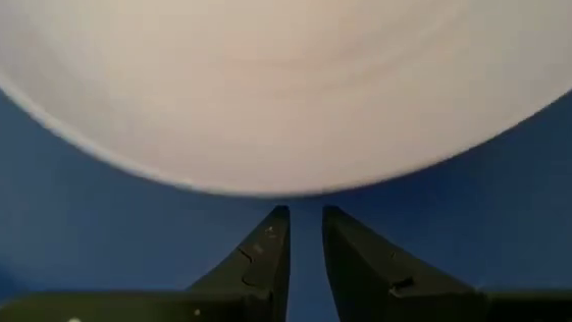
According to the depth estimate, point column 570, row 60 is 8.8cm from the camera.
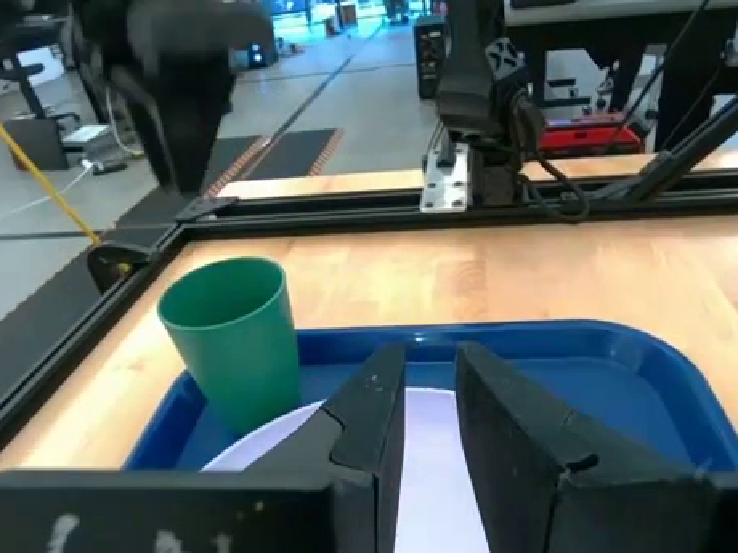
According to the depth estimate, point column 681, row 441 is 29.9cm from the camera.
